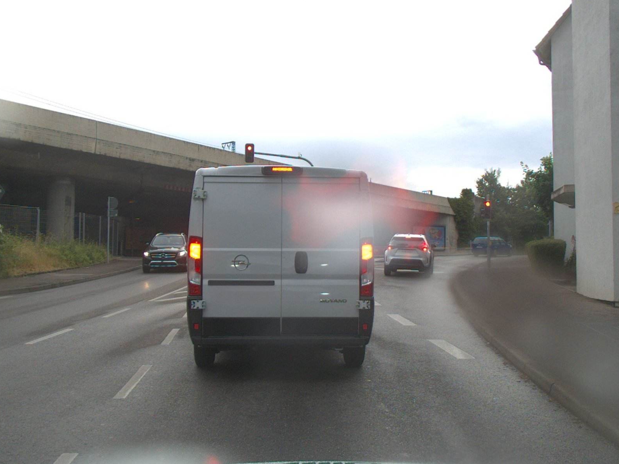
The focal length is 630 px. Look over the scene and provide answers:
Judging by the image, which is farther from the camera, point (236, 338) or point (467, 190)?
point (467, 190)

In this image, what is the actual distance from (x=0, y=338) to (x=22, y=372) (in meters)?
2.63

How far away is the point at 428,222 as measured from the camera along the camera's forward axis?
72.4 m

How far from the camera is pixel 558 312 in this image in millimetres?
11562

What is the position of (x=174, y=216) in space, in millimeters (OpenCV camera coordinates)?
(-14606, -1554, 67584)

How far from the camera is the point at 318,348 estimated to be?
7234mm

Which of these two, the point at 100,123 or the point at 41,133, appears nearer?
the point at 41,133

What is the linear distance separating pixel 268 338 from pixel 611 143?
955cm

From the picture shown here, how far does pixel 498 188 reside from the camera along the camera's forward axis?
7973 centimetres

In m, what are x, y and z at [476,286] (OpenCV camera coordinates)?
(4.68, 1.44, 17.67)

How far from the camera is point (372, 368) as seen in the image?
663 cm

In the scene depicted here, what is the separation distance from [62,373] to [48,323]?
440 cm

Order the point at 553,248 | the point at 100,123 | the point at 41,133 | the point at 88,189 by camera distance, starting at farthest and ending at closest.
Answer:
1. the point at 88,189
2. the point at 100,123
3. the point at 41,133
4. the point at 553,248

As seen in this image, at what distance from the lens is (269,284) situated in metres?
6.64

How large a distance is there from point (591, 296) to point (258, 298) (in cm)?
1014

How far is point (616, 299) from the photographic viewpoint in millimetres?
12574

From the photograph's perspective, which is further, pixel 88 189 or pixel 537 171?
pixel 88 189

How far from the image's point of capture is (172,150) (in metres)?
38.9

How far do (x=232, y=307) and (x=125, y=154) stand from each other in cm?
3139

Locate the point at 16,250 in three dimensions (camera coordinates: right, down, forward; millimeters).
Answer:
(-10539, 621, 22438)

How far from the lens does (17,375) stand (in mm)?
6974

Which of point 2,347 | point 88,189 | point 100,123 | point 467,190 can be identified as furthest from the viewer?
point 467,190

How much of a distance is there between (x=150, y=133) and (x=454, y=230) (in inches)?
1770
